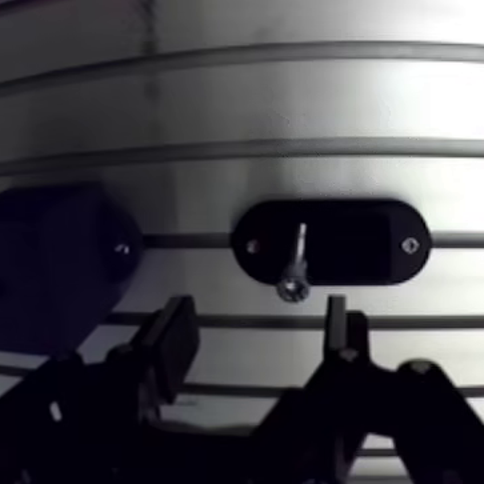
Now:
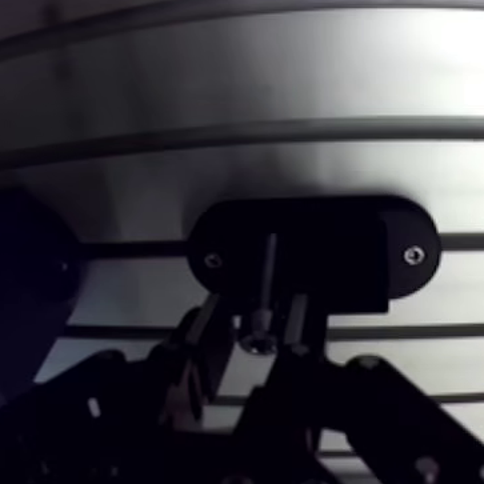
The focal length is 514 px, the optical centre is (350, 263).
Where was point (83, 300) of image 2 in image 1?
[134, 286]
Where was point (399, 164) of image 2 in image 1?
[399, 176]
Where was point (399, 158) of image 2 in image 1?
[399, 170]
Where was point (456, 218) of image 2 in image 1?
[443, 219]
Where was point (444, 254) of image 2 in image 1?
[433, 250]
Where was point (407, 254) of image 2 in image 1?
[404, 244]
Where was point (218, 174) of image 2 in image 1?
[262, 178]
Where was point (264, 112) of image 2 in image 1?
[302, 132]
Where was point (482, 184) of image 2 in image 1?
[461, 192]
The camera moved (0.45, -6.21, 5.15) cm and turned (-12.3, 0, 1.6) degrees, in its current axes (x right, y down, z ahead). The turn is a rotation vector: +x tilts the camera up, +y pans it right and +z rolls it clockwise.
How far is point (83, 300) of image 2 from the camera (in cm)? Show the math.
In image 1: (134, 286)
Lens distortion: too large to triangulate
Estimated depth ≈ 23.3 cm
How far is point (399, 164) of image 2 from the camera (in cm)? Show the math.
In image 1: (399, 176)
Lens distortion: small
Without the rotation = (399, 176) rotated by (12.3, 0, -1.6) degrees = (398, 55)
Shift in y = 55 - 164 = -109 px
Pixels from centre = 55 - 263 = -208 px
Depth = (focal length · move down - pixels from centre · move ahead) / shift = (514 · (-6.21) - (-208) · 5.15) / (-109) = (-3191.94 - (-1071.2)) / (-109) = -2120.74 / (-109) = 19.5 cm
